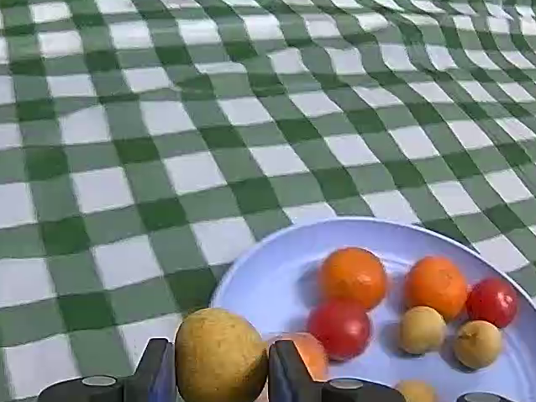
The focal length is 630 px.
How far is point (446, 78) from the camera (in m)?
0.560
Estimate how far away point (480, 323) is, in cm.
31.4
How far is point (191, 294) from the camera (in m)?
0.337
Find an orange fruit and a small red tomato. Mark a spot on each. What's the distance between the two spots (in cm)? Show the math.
Orange fruit: at (351, 273), depth ≈ 32.5 cm
Small red tomato: at (337, 323), depth ≈ 30.5 cm
Offset in the image plane ≈ 2.5 cm
Depth offset = 32.5 - 30.5 = 2.0 cm
Total distance = √(offset in the image plane² + depth offset²) = √(2.5² + 2.0²) = 3.2 cm
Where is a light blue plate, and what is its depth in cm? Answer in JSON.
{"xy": [267, 285], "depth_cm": 33.6}
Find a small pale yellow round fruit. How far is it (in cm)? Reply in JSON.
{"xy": [221, 353], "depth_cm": 14.1}
